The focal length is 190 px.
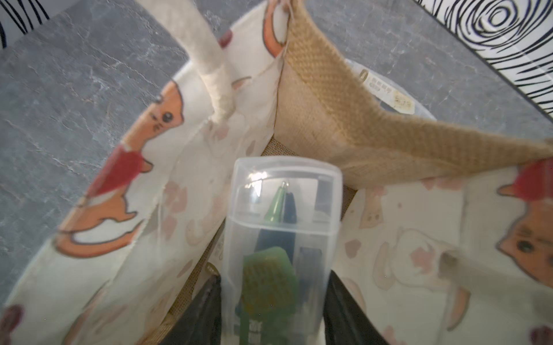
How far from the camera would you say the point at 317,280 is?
7.6 centimetres

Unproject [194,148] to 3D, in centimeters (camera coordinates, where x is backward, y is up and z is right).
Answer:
(-9.7, 1.1, -3.8)

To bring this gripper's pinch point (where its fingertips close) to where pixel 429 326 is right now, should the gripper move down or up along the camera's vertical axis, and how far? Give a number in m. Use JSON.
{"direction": "down", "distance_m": 0.017}

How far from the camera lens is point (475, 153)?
0.081 metres

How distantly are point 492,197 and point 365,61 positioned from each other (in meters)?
0.220

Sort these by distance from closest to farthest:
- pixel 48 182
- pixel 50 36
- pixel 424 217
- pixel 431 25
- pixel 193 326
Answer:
pixel 193 326
pixel 424 217
pixel 48 182
pixel 50 36
pixel 431 25

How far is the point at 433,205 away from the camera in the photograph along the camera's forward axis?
0.354ft

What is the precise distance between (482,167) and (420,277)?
0.059 meters

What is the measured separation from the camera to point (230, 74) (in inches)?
3.23

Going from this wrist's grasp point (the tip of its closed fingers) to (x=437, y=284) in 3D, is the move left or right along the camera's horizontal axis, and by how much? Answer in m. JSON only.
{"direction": "right", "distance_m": 0.081}

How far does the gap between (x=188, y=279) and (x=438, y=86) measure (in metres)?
0.358

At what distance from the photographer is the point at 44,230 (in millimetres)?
192

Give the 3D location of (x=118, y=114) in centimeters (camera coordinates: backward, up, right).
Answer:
(-21.9, 6.0, -17.2)

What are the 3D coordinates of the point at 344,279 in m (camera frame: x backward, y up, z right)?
(-0.153, -0.080, 0.058)

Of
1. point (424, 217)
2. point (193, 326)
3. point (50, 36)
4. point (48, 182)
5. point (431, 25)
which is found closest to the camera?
point (193, 326)

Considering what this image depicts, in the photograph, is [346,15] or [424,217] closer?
[424,217]

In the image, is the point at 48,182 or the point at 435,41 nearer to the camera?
the point at 48,182

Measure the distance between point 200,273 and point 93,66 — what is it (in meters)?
0.255

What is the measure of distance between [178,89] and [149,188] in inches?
1.61

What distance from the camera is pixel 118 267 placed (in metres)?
0.084

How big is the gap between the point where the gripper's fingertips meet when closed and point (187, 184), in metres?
0.065

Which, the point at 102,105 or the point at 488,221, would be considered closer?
the point at 488,221

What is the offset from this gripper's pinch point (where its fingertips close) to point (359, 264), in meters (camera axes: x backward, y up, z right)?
(-0.054, -0.016, 0.068)

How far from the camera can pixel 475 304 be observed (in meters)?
0.079

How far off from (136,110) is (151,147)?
7.50 inches

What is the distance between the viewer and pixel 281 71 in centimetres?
10.9

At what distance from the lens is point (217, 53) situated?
70 mm
